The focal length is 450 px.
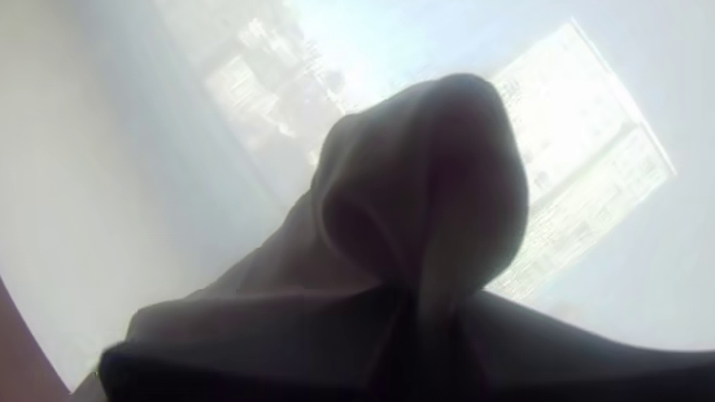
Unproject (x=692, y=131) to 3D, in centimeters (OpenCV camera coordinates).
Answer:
(36.9, -7.4, 39.0)

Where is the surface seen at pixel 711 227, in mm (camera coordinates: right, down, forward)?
(400, 38, 391)

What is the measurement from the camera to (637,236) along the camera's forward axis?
0.403 m

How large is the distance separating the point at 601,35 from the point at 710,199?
0.753 ft

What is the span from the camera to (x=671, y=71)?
390mm

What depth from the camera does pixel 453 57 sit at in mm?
416

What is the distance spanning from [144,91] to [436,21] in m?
0.319

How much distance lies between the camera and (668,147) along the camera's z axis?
0.394 metres

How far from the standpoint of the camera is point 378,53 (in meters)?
0.424

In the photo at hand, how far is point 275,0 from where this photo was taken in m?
0.427

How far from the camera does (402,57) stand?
421mm

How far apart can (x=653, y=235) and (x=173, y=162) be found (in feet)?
1.687

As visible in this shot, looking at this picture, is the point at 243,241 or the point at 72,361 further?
the point at 243,241

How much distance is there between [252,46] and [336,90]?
0.102 metres

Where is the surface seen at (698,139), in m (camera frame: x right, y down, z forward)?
(0.379, -0.065, 0.389)

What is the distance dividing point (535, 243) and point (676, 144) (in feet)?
0.658

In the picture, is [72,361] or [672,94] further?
[672,94]

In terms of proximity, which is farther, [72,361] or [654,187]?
[654,187]

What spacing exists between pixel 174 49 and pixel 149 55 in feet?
0.103

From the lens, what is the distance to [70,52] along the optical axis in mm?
434

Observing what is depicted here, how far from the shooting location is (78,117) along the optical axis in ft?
1.429
